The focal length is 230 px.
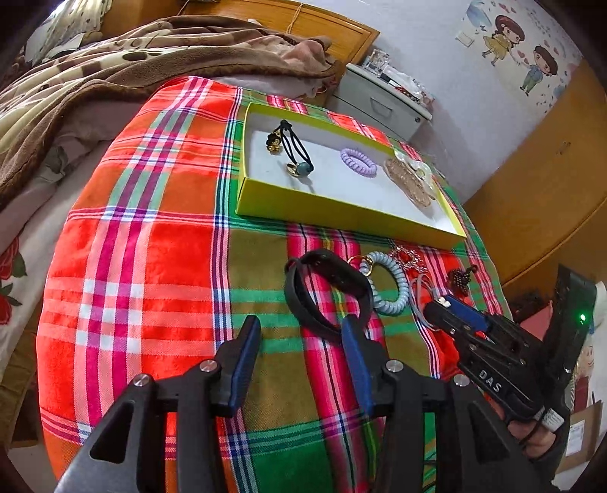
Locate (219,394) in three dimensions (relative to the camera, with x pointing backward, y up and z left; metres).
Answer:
(-0.066, -0.045, 0.027)

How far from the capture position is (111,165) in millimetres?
136

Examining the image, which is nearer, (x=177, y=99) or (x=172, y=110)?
(x=172, y=110)

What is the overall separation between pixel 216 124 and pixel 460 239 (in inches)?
12.65

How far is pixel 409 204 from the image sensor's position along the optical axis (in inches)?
11.01

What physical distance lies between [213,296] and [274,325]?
0.039 m

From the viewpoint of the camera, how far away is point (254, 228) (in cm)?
16.1

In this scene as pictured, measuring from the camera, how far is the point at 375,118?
792 mm

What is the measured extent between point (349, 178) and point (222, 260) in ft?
0.578

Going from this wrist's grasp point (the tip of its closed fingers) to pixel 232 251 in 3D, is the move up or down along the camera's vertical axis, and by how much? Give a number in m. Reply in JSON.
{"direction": "up", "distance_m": 0.041}

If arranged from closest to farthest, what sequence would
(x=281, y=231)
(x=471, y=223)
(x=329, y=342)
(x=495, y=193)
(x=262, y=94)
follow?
(x=329, y=342)
(x=281, y=231)
(x=262, y=94)
(x=471, y=223)
(x=495, y=193)

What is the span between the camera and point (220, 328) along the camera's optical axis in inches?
4.67

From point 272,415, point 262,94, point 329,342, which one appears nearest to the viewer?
point 272,415

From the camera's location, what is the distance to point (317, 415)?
0.366ft

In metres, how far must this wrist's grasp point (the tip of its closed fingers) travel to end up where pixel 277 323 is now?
0.014

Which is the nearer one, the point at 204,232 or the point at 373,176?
the point at 204,232

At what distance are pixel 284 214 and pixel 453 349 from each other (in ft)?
0.656

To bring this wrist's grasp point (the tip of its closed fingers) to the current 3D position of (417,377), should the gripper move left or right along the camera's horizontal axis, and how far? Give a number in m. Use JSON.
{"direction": "right", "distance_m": 0.043}

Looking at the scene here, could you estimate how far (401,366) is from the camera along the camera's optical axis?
0.075 metres

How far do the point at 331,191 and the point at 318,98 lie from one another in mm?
816

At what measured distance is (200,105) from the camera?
217 millimetres

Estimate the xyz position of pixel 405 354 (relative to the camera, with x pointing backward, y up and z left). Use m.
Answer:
(-0.157, -0.072, -0.081)

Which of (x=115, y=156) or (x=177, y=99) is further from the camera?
(x=177, y=99)

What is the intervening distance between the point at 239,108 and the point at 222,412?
0.320 meters

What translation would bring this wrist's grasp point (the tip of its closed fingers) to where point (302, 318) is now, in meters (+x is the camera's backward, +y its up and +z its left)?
(-0.006, 0.000, -0.001)

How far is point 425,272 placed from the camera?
21.8 cm

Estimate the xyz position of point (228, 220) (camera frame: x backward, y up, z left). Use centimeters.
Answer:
(-15.6, 2.8, 5.0)
